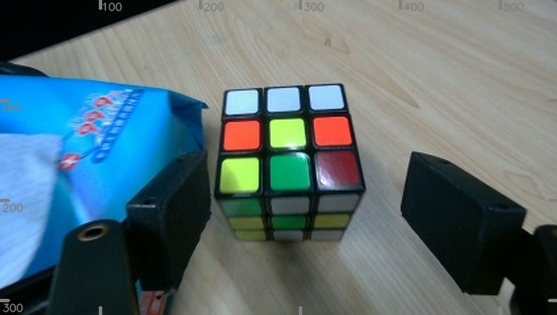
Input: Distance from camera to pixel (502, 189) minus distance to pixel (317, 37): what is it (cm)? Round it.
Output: about -8 cm
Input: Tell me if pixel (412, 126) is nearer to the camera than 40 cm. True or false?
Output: true
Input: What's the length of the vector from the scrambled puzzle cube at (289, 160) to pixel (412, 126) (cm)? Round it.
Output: about 12 cm
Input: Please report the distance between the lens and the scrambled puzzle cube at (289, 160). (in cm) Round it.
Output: about 10 cm
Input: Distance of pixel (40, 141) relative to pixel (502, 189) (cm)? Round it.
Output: about 23 cm
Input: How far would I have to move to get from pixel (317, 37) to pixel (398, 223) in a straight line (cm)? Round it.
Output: about 17 cm
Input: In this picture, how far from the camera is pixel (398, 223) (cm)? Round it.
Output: about 15 cm
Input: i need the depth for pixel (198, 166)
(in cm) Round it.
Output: about 9 cm
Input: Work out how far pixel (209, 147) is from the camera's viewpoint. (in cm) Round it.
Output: about 18 cm
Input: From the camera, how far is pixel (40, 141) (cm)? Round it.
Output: about 12 cm
